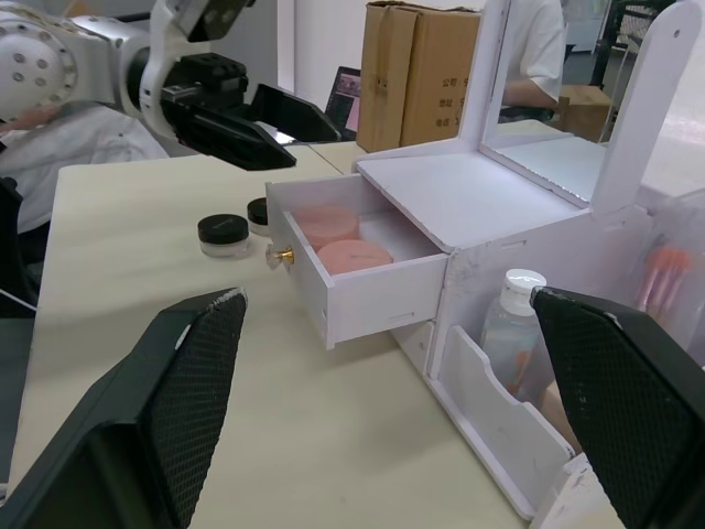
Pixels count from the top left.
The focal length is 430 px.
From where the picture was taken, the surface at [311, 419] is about 290 millimeters away.
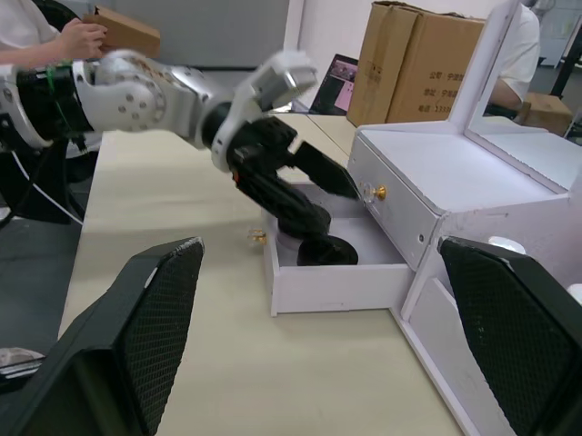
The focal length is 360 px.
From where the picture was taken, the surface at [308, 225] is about 294 millimeters away.
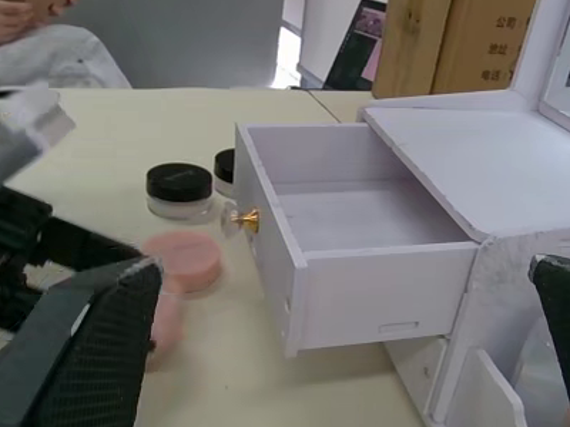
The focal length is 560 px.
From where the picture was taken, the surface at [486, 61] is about 617 millimeters away.
